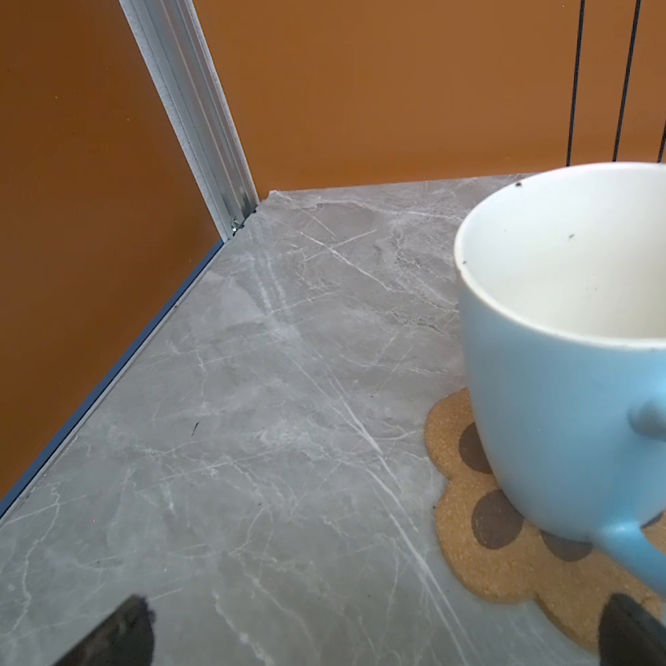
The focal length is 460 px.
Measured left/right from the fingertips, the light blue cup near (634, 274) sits 9.0 cm to the right.
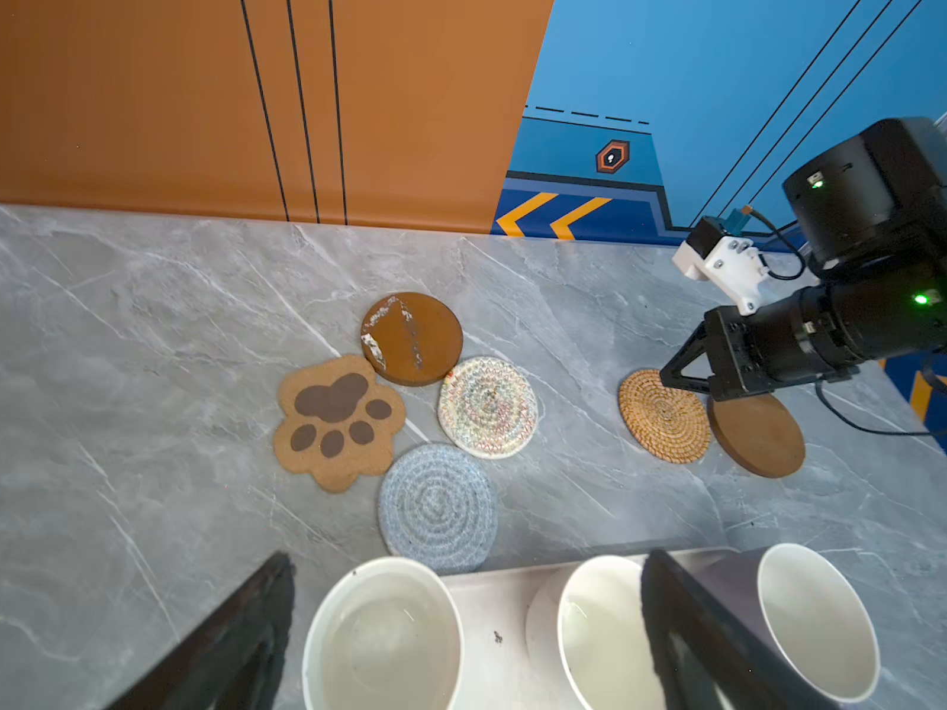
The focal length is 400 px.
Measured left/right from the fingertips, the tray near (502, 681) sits 2.6 cm to the right.
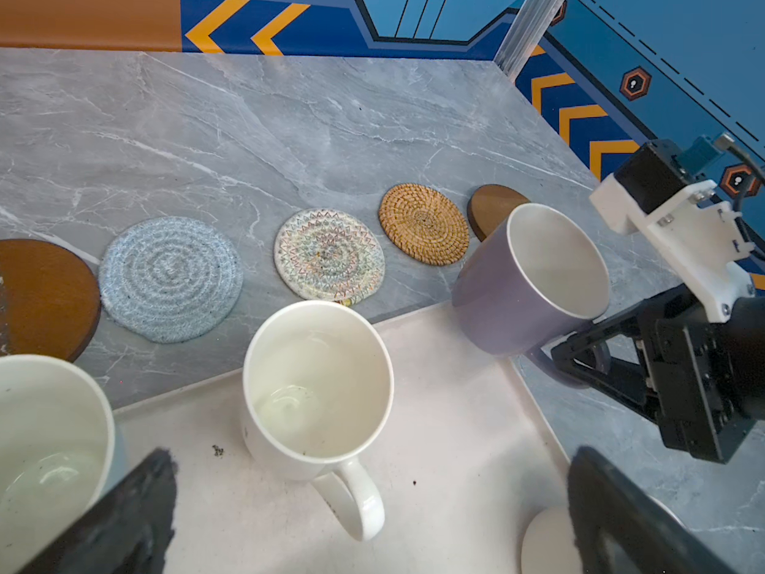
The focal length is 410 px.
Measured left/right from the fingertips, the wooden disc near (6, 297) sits 24.6 cm to the left.
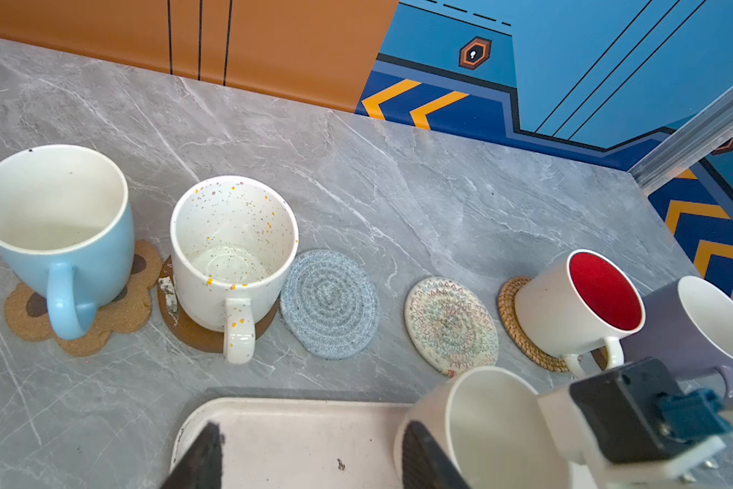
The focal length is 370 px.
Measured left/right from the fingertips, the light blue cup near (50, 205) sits 19.2 cm to the left.
